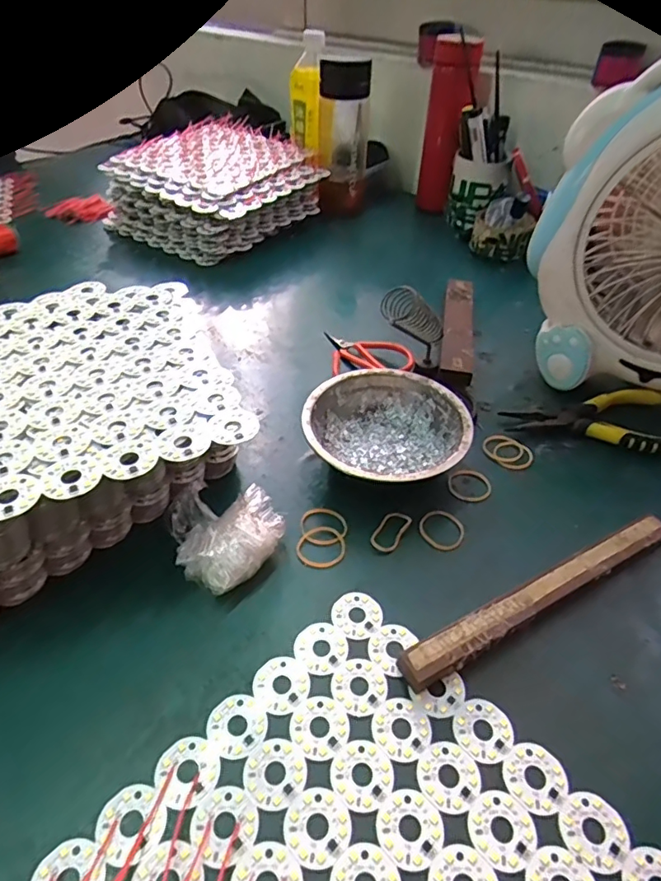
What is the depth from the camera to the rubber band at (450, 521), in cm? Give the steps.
Opposite edges: (418, 530), (464, 530)
True size across the line of sight: about 3.4 cm
Apparent size = 464 - 418 = 46 px
Focal length: about 530 px
Distance from the camera = focal length * true size / apparent size = 530 * 3.4 / 46 = 39.2 cm
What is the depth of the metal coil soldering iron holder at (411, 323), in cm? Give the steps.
Opposite edges: (388, 290), (436, 346)
True size across the line of sight: about 6.4 cm
Apparent size = sqrt((436 - 388)^2 + (346 - 290)^2) = 74 px
Distance from the camera = focal length * true size / apparent size = 530 * 6.4 / 74 = 45.8 cm
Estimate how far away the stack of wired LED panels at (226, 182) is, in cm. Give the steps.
Opposite edges: (115, 232), (304, 151)
True size across the line of sight: about 29.7 cm
Apparent size = sqrt((304 - 115)^2 + (232 - 151)^2) = 206 px
Distance from the camera = focal length * true size / apparent size = 530 * 29.7 / 206 = 76.4 cm
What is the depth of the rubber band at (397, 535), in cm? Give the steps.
Opposite edges: (402, 513), (378, 553)
True size across the line of sight: about 3.3 cm
Apparent size = sqrt((402 - 378)^2 + (553 - 513)^2) = 47 px
Distance from the camera = focal length * true size / apparent size = 530 * 3.3 / 47 = 37.2 cm
